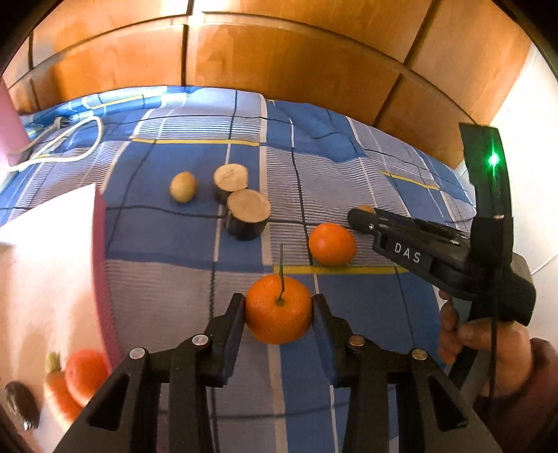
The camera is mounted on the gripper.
**Tell me if the spot at (442, 253) is beyond 7 inches from the camera.**
nope

**Tell me if the spot at (308, 78) is beyond 30 inches from the camera.**
nope

**Tell me if the spot at (321, 372) is beyond 3 inches from the camera.**
yep

